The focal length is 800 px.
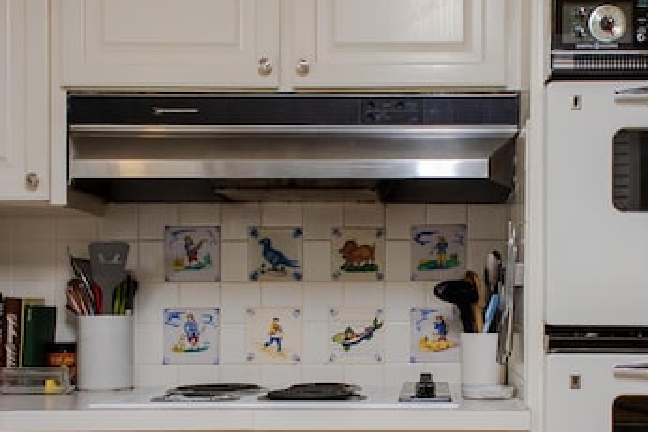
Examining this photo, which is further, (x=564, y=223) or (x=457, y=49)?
(x=457, y=49)

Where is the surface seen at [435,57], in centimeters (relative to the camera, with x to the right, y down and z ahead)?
(26, -36, 186)

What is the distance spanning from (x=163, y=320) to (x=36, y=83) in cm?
66

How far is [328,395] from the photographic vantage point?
1747mm

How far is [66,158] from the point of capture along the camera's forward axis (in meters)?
1.97

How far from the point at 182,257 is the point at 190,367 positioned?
0.97ft

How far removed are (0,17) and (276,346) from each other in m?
1.02

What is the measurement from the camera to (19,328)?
2120 millimetres

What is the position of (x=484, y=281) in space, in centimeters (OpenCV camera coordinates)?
(42, 17, 204)

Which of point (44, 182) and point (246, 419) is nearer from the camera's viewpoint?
point (246, 419)

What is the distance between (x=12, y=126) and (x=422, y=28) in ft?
3.19

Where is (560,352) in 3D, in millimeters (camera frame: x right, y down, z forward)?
(463, 267, 1515)

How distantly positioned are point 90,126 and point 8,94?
0.20m

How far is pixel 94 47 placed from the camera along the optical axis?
196 cm

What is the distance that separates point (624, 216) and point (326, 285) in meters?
0.88

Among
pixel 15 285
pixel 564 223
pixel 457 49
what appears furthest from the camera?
pixel 15 285

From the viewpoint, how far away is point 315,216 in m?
2.18

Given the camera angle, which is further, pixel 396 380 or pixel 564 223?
pixel 396 380

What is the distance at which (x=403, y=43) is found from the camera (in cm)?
188

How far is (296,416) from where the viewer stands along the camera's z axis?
160cm

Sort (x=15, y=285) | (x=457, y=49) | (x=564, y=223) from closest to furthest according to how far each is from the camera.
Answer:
1. (x=564, y=223)
2. (x=457, y=49)
3. (x=15, y=285)

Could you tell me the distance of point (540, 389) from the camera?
154cm

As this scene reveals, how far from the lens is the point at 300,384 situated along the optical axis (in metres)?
2.07
